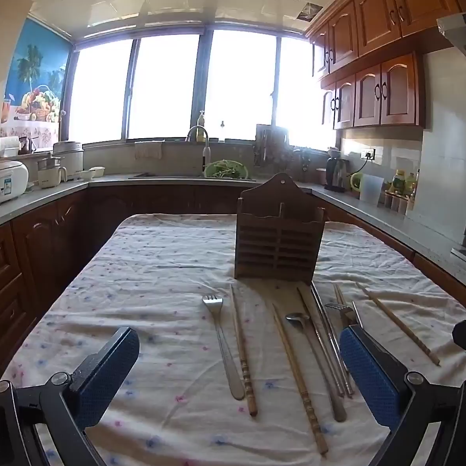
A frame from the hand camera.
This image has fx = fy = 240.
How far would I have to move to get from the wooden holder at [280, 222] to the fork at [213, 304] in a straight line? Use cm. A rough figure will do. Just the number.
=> 17
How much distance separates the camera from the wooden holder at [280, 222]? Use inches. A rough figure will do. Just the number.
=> 15
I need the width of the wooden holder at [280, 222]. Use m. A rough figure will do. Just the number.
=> 0.14
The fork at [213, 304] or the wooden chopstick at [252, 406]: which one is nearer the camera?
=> wooden chopstick
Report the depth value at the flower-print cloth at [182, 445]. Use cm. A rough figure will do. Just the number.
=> 14
